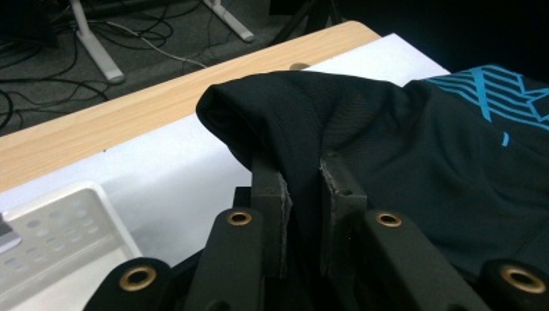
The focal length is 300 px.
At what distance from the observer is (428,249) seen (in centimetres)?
6.2

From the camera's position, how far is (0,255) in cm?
22.4

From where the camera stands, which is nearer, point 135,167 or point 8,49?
point 135,167

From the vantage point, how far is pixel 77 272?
269mm

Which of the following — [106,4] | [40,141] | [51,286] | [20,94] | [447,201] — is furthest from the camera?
[106,4]

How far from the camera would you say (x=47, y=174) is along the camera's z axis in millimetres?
321

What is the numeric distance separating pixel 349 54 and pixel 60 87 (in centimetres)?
125.6

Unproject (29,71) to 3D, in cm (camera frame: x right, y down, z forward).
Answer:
(-106.6, -36.6, 125.9)

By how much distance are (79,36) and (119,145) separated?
1.403 metres

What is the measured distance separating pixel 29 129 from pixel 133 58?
1183mm

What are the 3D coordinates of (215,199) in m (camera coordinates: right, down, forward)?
(-0.067, 0.050, 0.340)

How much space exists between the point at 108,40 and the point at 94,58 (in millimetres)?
180

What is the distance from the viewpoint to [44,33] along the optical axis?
1.156 meters

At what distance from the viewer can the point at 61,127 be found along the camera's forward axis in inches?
14.96

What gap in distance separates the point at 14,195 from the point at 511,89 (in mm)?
427

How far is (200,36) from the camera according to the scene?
1.607 metres

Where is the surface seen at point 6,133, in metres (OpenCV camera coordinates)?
(-0.990, -0.081, 1.069)

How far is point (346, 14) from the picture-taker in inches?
59.08

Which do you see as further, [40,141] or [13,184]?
[40,141]

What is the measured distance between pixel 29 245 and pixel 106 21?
5.463 feet

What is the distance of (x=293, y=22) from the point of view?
1578 mm

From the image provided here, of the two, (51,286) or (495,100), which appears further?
(51,286)

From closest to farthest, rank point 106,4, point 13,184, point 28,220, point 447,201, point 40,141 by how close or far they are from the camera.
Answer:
point 447,201
point 28,220
point 13,184
point 40,141
point 106,4
